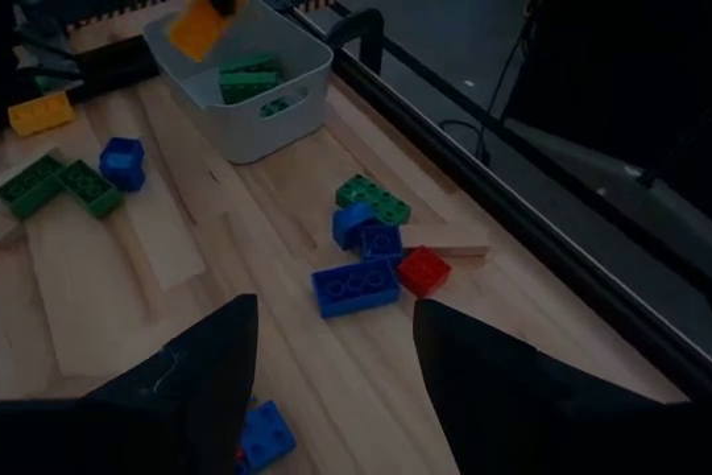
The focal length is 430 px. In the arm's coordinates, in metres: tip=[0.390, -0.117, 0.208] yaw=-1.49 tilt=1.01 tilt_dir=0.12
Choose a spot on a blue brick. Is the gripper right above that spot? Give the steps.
Blue brick: pixel (356, 288)
Going straight down, the gripper lands at: (339, 464)
Error right in the picture: about 0.020 m
Error up in the picture: about 0.124 m
Picture right, in the arm's axes = (cos(yaw), sin(yaw)) = (cos(-1.49), sin(-1.49)) = (0.081, -0.997)
Picture up, in the arm's axes = (-sin(yaw), cos(yaw)) = (0.997, 0.081)
Move = error right * picture right + error up * picture up = 0.020 * (0.081, -0.997) + 0.124 * (0.997, 0.081) = (0.125, -0.010) m
Target = tip + move = (0.390, -0.117) + (0.125, -0.010) = (0.515, -0.127) m
Distance to move = sqrt(0.125^2 + (-0.010)^2) = 0.125 m
Lined up (within 0.02 m)? 0.125 >= 0.02, so no
